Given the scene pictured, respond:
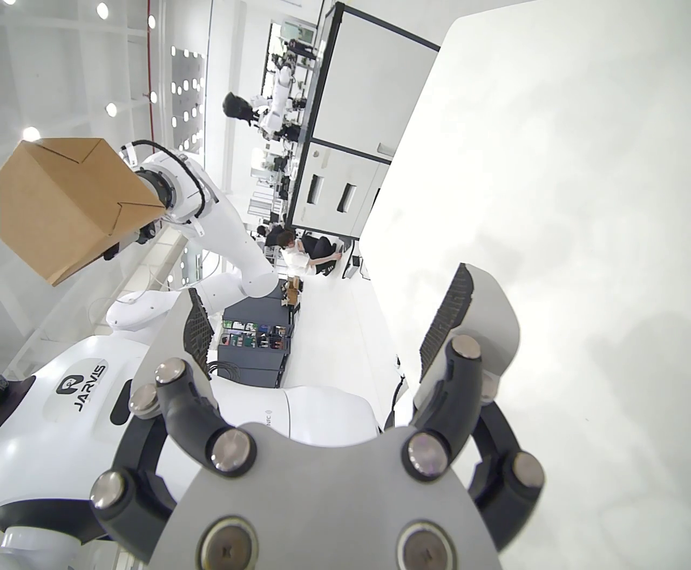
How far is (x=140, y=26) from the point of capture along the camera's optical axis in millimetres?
4487

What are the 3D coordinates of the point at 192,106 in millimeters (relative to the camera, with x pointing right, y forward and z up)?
(-3034, 5712, 3921)

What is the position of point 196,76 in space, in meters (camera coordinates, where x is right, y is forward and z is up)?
(-2.862, 5.468, 4.445)

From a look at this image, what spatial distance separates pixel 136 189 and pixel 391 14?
386.9 cm

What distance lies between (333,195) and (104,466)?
97.4 cm

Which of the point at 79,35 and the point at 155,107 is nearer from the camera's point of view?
the point at 79,35

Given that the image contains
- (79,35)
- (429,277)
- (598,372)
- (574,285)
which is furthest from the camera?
(79,35)

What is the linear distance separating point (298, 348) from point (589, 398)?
511.5 cm

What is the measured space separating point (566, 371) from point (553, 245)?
0.133m

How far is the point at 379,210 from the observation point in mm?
725

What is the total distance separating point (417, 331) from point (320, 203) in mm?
733

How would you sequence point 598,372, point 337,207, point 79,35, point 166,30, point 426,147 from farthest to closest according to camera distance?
1. point 166,30
2. point 79,35
3. point 337,207
4. point 426,147
5. point 598,372

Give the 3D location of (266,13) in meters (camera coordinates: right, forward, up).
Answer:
(-1.219, 4.989, 5.507)

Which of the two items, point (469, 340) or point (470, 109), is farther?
point (470, 109)

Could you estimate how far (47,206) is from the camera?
0.171 meters

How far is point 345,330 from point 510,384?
2716mm

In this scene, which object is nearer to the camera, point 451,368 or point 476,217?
point 451,368

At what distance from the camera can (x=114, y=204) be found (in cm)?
20.1

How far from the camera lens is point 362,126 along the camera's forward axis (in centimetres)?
87.5

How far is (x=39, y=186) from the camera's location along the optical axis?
16.6 centimetres

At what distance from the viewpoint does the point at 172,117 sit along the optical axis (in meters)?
5.734

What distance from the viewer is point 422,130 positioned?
56.5cm

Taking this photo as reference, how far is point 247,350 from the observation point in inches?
227.82
